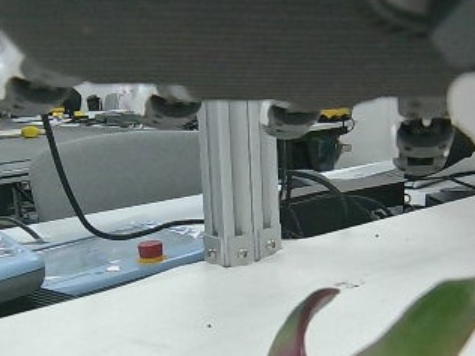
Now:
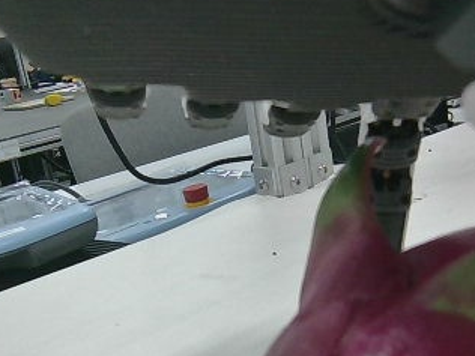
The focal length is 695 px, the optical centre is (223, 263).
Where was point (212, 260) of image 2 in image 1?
[149, 326]
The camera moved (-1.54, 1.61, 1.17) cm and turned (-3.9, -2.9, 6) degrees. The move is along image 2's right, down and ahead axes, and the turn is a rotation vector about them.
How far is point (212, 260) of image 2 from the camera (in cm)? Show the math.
Same point in image 1: (149, 326)
Lens distortion: small
Without the rotation = (149, 326) rotated by (3.9, 2.9, -6) degrees = (189, 284)
Disparity in y = 284 − 260 = 24 px
Pixels from centre = 284 − 263 = 21 px
Depth = (focal length × move down − pixels from centre × move ahead) ÷ disparity = (695 × 1.61 − 21 × 1.17) ÷ 24 = (1118.95 − 24.57) ÷ 24 = 1094.38 ÷ 24 = 45.6 cm
